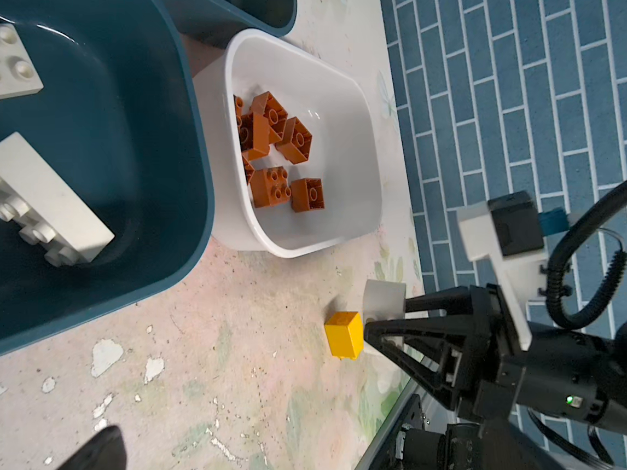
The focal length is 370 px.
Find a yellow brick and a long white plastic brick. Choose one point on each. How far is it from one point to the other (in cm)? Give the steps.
Yellow brick: pixel (344, 322), depth: about 41.9 cm
Long white plastic brick: pixel (9, 174), depth: about 16.7 cm
Difference across the image: about 22.0 cm
Depth difference = 41.9 - 16.7 = 25.2 cm
Total distance = sqrt(difference across the image^2 + depth difference^2) = sqrt(22.0^2 + 25.2^2) = 33.5 cm
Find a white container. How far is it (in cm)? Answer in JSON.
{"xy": [261, 64], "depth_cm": 32.1}
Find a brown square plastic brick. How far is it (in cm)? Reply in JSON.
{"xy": [294, 146], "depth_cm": 36.8}
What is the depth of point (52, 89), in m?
0.214
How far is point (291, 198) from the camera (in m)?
0.400
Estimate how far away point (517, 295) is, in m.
0.219
